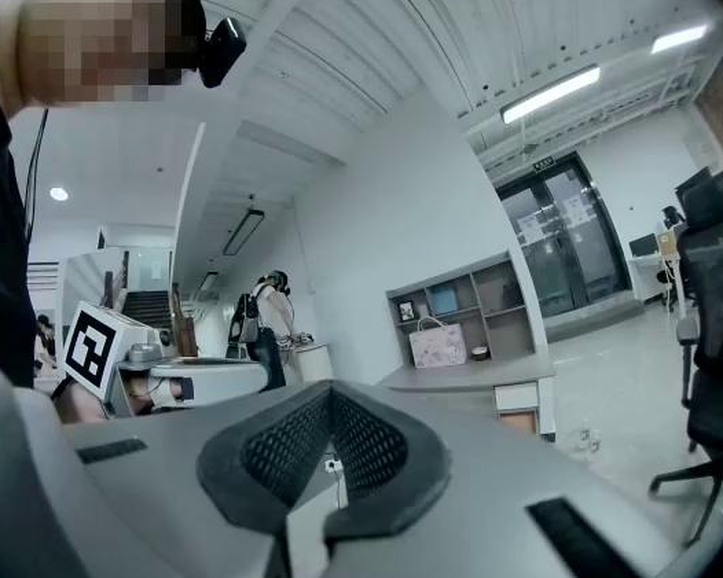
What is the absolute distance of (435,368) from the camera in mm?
1337

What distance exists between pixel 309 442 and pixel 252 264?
3.637 m

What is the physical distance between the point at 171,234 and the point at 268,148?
7.686 ft

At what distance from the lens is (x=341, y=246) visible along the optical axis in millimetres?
2010

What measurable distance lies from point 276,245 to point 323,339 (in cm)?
152.6

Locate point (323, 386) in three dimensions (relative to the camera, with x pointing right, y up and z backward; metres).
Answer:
(-0.019, -0.052, -0.102)

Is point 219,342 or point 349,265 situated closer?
point 349,265

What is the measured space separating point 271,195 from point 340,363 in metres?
2.164

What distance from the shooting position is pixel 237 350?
1555 mm

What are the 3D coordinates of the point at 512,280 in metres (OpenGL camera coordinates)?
(0.933, 0.045, -1.155)

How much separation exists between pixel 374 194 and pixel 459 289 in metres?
1.071

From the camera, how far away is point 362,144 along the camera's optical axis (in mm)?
1787

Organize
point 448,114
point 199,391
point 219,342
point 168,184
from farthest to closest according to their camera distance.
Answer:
point 219,342, point 168,184, point 448,114, point 199,391

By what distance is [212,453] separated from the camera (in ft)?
0.141

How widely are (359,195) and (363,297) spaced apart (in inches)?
37.68

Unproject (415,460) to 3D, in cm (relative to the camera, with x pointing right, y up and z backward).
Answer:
(1.7, -5.0, -5.1)

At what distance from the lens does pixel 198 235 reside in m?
2.463

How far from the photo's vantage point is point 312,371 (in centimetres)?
176.7

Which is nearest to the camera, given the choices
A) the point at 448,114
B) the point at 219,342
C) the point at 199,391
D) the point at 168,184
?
the point at 199,391

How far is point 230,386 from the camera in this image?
0.477 ft

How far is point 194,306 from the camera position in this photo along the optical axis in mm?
4403

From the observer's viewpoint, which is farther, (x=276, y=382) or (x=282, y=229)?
(x=282, y=229)

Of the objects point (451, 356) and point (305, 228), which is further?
point (305, 228)
